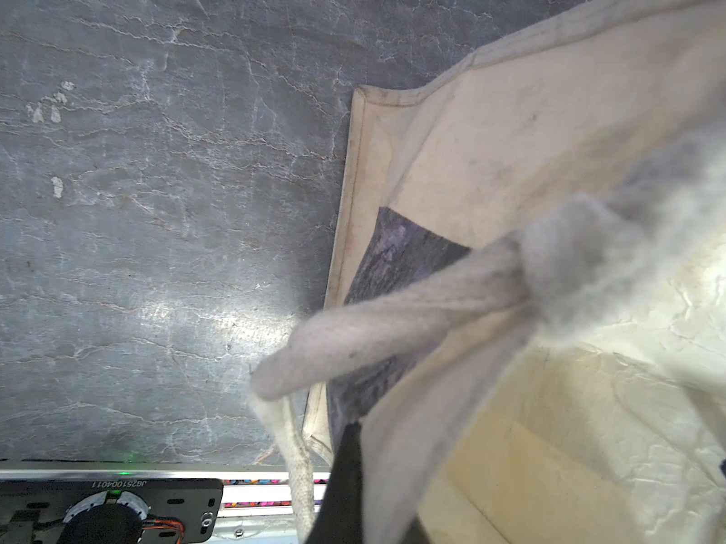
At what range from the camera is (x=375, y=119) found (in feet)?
0.936

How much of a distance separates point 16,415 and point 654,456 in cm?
51.6

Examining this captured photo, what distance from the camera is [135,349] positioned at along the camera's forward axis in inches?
10.83

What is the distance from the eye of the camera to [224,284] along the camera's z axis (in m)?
0.285

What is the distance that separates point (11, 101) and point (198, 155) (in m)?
0.117

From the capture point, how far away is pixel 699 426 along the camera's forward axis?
225 millimetres

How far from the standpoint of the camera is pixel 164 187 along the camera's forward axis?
248 millimetres

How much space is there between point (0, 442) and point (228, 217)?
10.48 inches

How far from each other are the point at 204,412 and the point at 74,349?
0.124m

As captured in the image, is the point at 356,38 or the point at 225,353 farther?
the point at 225,353

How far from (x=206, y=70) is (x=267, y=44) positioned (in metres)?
0.053

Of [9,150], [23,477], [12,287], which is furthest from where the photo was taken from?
[23,477]

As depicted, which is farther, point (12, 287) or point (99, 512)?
point (99, 512)

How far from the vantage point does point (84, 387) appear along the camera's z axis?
0.269 metres

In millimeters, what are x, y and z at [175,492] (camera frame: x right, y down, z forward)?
(-196, 215, 318)

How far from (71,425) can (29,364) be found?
0.064 metres

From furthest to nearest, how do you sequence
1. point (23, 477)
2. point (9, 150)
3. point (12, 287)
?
point (23, 477), point (12, 287), point (9, 150)

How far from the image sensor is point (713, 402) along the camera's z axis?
0.223m

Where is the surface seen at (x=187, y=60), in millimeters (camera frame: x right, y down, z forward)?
(-135, -152, 231)

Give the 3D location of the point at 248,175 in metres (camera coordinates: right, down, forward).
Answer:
(-0.100, -0.079, 0.266)

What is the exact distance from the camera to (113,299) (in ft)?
0.848

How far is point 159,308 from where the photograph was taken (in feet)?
0.892
